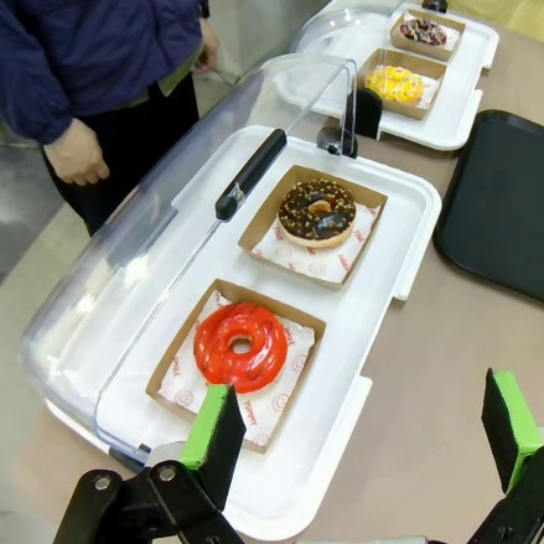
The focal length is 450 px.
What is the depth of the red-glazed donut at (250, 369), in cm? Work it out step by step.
Physical size ≈ 9.3 cm
Edges: (196, 331), (284, 361)
Size in the image = √((284 - 196)² + (361 - 331)²) = 93 px
Distance from the camera = focal length · physical size / size in the image = 450 · 9.3 / 93 = 45.0 cm
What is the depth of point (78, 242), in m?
1.602
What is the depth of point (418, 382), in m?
0.452
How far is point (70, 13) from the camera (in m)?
0.488
